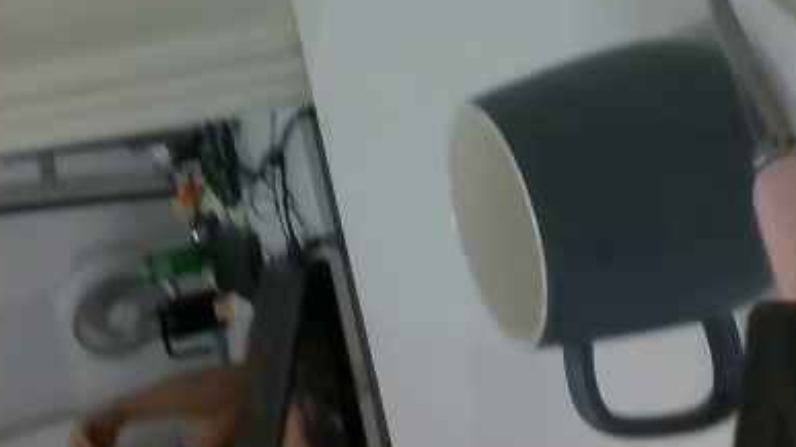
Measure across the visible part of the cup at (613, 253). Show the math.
True span ≈ 11.6 cm
Opposite edges: (590, 58), (635, 434)
Span in the image = √((635 − 590)² + (434 − 58)²) = 379 px
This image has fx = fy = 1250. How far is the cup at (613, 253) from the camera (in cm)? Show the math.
Depth = focal length × true span ÷ span in the image = 1250 × 11.6 ÷ 379 = 38.3 cm
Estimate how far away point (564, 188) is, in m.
0.35
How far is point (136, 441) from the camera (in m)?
2.26
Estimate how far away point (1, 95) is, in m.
0.95
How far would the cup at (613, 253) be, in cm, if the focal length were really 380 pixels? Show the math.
Depth = focal length × true span ÷ span in the image = 380 × 11.6 ÷ 379 = 11.6 cm
